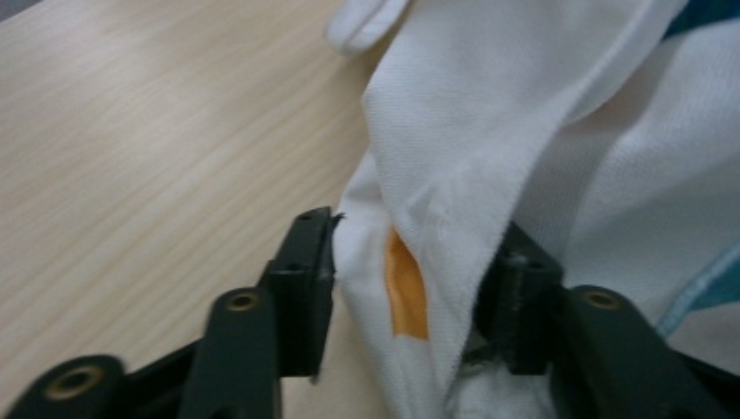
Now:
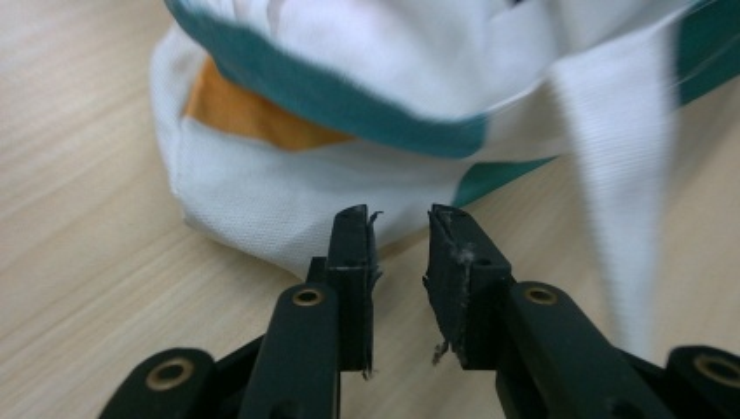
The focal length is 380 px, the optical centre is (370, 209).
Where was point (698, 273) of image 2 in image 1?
out of view
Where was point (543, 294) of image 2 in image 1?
on the gripper
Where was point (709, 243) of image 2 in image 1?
out of view
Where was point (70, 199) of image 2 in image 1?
hidden
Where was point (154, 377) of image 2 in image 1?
on the gripper
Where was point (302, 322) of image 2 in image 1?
on the gripper
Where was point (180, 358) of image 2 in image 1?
on the gripper
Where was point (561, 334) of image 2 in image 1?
on the gripper
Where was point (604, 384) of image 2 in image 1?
on the gripper
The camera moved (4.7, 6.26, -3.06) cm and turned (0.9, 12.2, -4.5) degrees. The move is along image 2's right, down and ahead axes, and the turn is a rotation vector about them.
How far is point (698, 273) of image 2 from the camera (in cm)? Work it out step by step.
Match in image 1: out of view, so can't triangulate
Depth: about 14.8 cm
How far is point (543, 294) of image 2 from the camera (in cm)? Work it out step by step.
Match in image 1: it moves with the camera, so can't triangulate
Depth: about 7.0 cm
